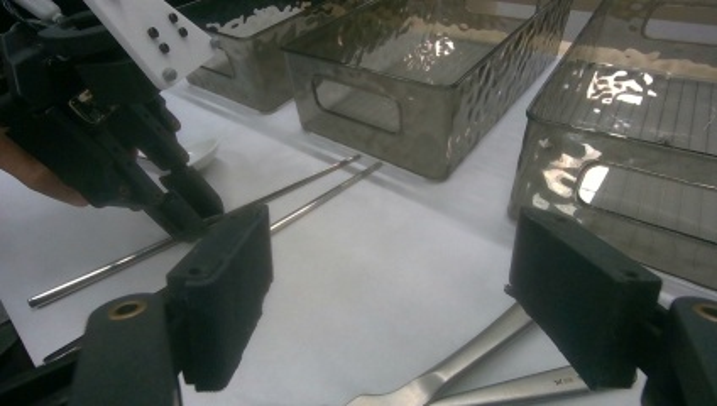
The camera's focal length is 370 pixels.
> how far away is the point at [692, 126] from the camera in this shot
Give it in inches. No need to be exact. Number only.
12
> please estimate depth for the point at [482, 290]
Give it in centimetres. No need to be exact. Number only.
21
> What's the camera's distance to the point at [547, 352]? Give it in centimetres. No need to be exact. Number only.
18
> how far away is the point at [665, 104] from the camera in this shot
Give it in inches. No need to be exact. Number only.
13
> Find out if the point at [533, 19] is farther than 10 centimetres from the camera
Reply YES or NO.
YES
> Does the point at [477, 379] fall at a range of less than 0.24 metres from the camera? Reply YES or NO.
YES
